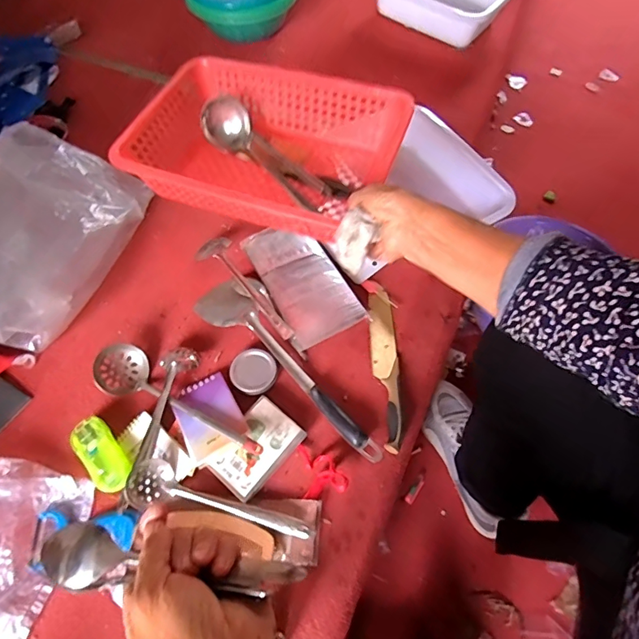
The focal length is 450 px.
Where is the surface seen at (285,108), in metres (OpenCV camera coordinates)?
(-0.048, -0.298, 0.638)

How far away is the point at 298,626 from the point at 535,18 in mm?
1683

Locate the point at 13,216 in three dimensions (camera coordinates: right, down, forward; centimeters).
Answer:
(-43.6, -14.6, 64.3)

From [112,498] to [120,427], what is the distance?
0.084m

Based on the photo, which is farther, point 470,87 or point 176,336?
point 470,87

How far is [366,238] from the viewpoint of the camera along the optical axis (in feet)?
1.427

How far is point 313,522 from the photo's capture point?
52.5 cm

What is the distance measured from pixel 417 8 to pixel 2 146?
84.3 centimetres

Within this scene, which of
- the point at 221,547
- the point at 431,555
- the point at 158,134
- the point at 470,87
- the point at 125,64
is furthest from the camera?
the point at 470,87

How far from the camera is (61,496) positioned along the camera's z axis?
21.09 inches

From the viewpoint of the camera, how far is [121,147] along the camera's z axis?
550mm

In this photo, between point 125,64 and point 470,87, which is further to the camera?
point 470,87

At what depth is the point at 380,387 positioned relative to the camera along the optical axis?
2.019ft

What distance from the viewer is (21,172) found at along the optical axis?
66.3 cm

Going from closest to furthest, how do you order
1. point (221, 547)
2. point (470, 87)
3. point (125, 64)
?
point (221, 547) < point (125, 64) < point (470, 87)

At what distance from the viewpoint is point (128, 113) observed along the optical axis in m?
0.876

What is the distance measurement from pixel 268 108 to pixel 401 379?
0.427 m

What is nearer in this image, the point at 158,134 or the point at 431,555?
the point at 158,134

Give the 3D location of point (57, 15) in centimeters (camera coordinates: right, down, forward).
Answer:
(-61.9, -71.9, 106.8)

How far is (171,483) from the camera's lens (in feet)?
1.761

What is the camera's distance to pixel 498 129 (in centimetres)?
114.2

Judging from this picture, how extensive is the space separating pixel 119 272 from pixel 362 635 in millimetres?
641

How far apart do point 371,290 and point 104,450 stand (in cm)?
42.3
